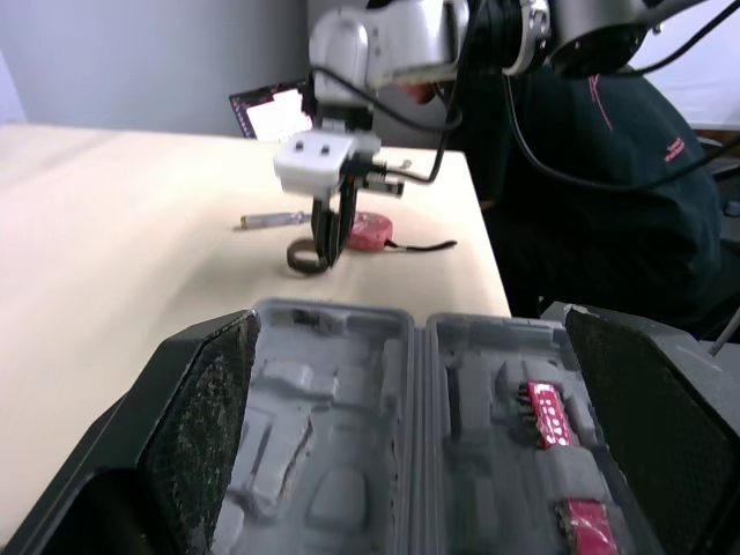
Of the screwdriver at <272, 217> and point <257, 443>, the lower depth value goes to point <257, 443>.
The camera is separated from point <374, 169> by 0.340 m.
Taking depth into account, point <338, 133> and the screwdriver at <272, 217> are 0.189 m apart.
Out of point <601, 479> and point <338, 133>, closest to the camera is point <601, 479>.
